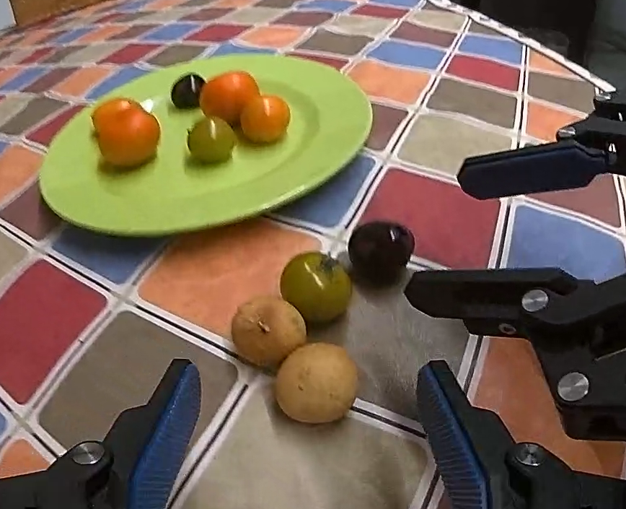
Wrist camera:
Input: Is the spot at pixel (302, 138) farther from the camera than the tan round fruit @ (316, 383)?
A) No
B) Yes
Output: B
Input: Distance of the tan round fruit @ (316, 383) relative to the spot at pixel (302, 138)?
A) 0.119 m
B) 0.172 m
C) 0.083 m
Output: B
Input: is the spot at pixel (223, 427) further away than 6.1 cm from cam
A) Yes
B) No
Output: A
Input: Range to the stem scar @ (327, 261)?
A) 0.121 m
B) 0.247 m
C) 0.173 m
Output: C
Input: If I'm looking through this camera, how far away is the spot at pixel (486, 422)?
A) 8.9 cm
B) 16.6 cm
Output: A
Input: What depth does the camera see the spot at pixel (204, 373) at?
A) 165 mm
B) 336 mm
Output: A
